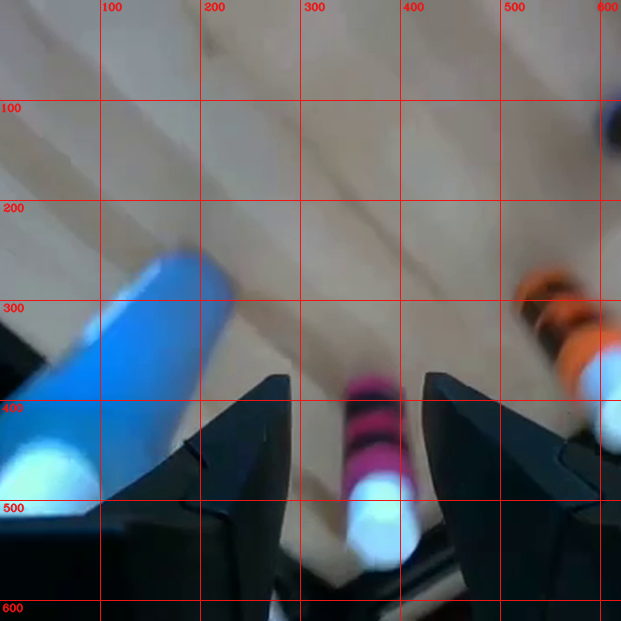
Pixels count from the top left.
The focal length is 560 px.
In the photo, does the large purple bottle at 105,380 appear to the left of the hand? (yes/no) yes
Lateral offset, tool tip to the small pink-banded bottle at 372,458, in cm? right 1.3
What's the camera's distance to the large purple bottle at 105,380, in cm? 17.2
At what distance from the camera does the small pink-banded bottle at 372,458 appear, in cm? 23.8
